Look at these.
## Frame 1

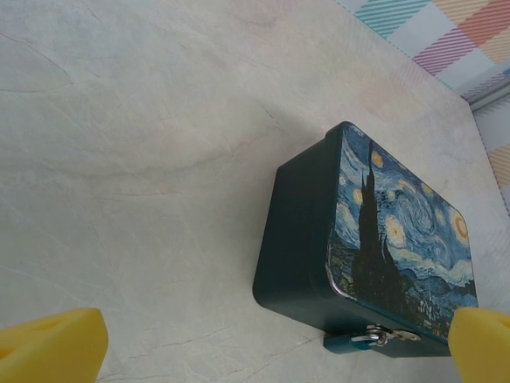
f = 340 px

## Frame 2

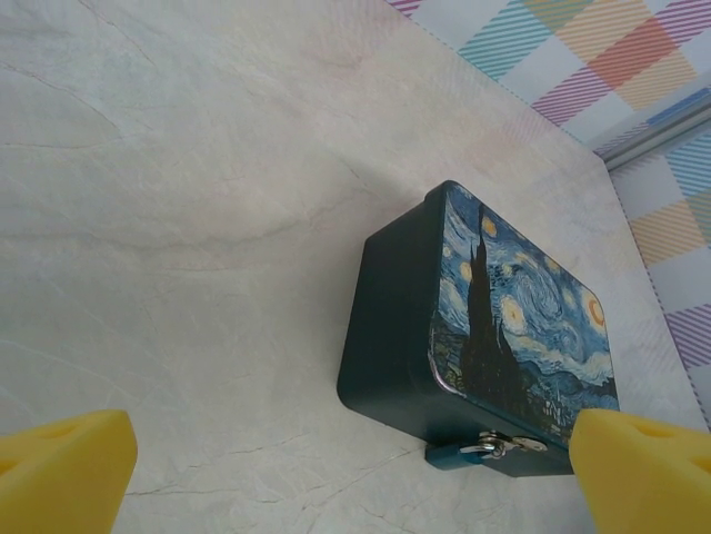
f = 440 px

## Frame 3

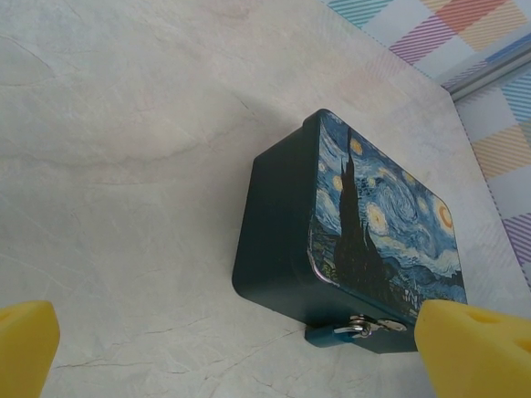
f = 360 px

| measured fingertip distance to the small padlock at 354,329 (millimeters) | 179 |
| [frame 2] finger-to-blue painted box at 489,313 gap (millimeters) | 155 |
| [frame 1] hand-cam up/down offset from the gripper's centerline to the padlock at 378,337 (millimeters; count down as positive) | 119 |
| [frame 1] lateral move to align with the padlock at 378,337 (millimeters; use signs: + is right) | 71 |
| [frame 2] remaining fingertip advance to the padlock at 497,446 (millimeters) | 104 |
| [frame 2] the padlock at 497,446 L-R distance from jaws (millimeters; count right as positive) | 81 |
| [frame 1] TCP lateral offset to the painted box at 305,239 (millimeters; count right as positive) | 19 |
